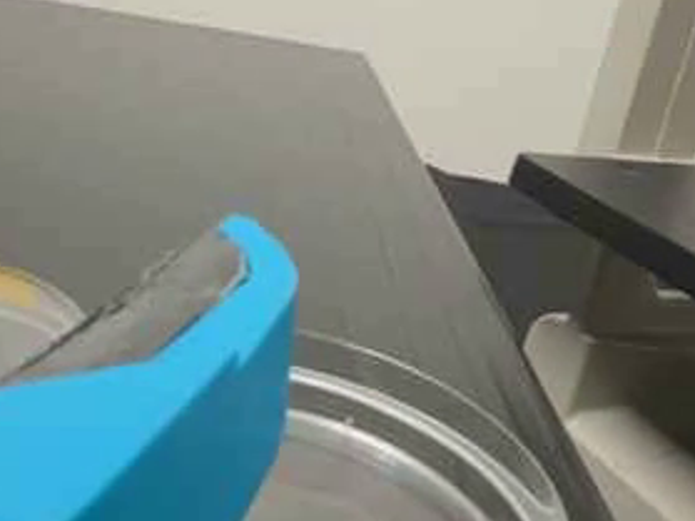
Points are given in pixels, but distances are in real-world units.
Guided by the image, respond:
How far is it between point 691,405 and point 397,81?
74.4 cm

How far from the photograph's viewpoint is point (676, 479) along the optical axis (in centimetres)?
44.4

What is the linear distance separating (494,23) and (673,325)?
744mm

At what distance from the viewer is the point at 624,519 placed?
0.446m

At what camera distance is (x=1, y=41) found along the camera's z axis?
638 millimetres

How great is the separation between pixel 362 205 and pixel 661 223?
102 mm

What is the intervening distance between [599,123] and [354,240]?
20.8 cm

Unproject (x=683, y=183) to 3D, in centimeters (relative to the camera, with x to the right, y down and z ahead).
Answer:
(13.5, -3.3, 46.2)

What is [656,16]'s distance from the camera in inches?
19.32

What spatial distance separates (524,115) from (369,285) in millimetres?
932

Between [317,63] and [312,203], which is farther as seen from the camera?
[317,63]

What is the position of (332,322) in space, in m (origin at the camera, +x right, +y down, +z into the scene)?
(-0.004, 0.016, 0.291)

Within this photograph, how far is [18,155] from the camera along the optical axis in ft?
1.276

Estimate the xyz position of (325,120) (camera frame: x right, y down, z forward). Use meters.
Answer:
(-0.011, -0.072, 0.555)

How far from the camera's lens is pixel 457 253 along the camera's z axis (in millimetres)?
373

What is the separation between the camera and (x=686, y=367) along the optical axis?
496 millimetres

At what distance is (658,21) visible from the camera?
493mm

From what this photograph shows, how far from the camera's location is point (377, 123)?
22.47 inches

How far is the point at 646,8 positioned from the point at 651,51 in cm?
1.9
